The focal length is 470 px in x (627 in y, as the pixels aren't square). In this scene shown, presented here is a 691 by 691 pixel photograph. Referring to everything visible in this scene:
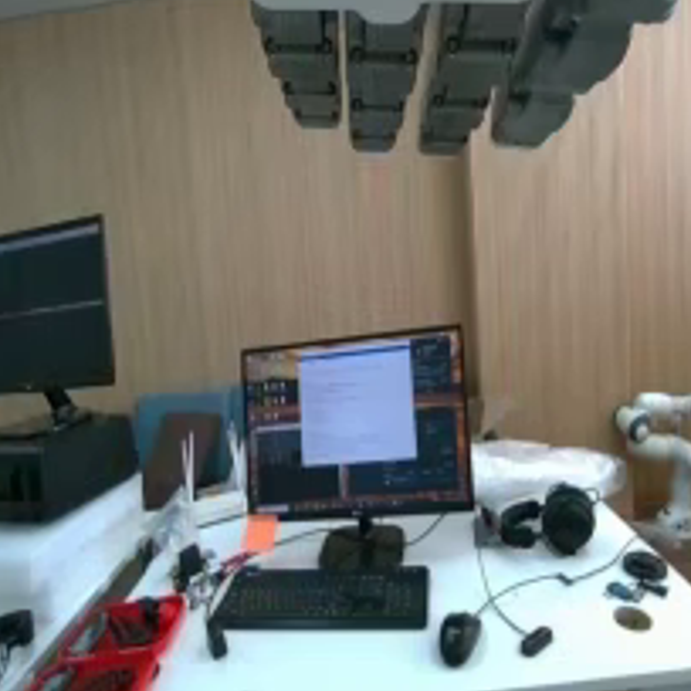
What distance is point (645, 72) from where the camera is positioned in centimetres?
243.0

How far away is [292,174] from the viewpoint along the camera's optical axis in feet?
8.798

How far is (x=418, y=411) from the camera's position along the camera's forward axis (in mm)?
1062

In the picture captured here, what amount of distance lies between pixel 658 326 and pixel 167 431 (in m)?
2.692

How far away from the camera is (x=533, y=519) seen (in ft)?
3.584

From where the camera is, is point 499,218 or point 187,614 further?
point 499,218

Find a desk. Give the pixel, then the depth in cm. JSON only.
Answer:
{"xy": [357, 655], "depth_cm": 82.5}

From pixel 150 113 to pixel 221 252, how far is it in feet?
2.402

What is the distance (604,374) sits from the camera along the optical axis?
2460 mm

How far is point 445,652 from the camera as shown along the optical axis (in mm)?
778

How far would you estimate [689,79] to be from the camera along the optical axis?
7.966 feet

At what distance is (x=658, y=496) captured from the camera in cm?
254.0

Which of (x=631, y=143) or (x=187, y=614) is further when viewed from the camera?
(x=631, y=143)

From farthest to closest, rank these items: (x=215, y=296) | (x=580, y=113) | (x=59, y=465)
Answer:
(x=215, y=296) → (x=580, y=113) → (x=59, y=465)

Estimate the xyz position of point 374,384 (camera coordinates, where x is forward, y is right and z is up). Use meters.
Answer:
(1.084, 0.068, -0.068)

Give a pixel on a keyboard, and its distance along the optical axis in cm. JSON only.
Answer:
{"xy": [316, 597], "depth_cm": 95.7}

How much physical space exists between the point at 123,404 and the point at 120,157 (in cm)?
109.3

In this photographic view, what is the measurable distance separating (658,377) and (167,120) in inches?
118.60

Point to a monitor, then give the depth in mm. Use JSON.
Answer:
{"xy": [357, 418], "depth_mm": 1090}

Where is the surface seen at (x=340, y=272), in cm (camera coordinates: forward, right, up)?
(270.0, -2.8, 31.9)
